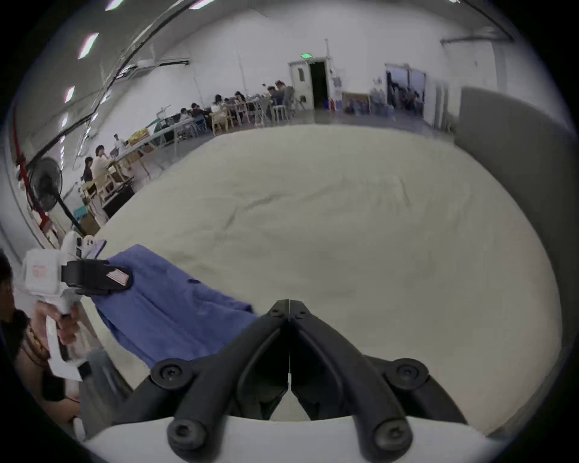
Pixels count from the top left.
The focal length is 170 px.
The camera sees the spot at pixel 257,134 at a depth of 1011mm.
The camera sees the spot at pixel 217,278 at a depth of 275mm.
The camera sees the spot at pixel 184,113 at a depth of 4208mm.
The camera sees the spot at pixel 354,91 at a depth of 4571mm.
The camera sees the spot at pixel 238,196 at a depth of 453mm.
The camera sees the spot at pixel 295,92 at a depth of 5239mm.
